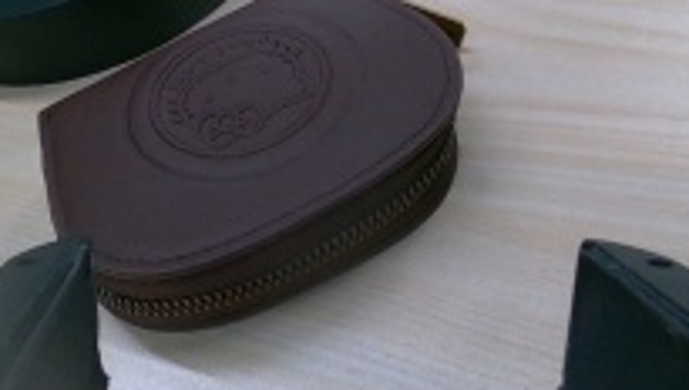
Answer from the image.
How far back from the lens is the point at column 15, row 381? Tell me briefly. Close to 67 millimetres.
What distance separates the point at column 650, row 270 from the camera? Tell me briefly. It's 91 millimetres away.
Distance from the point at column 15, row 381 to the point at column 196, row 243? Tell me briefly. Straight line: 91 millimetres.
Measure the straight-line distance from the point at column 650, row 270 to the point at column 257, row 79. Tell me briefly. I'd say 121 millimetres.
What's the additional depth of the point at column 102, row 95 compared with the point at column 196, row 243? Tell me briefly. The point at column 102, row 95 is 38 millimetres farther back.
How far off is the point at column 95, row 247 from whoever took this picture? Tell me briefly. The point at column 95, row 247 sits about 163 millimetres away.
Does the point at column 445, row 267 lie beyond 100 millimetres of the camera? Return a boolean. true
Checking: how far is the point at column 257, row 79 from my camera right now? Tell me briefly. Its depth is about 189 millimetres.
